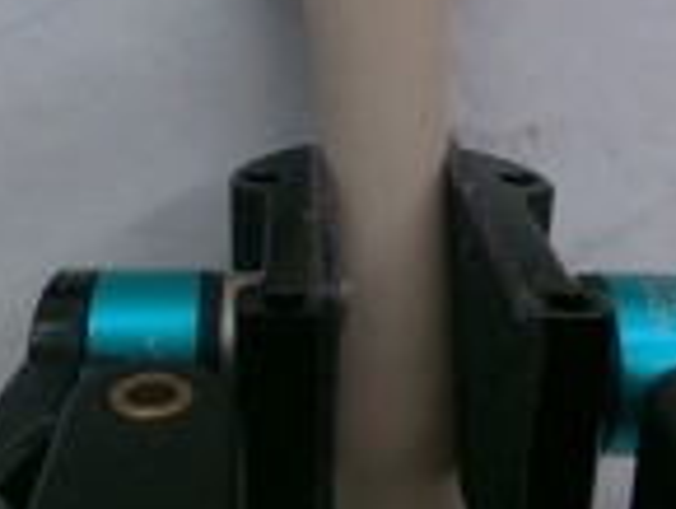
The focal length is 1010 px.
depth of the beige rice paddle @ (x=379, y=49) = 9.5 cm.
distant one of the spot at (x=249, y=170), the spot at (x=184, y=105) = The spot at (x=184, y=105).
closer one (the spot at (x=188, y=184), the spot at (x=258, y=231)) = The spot at (x=258, y=231).
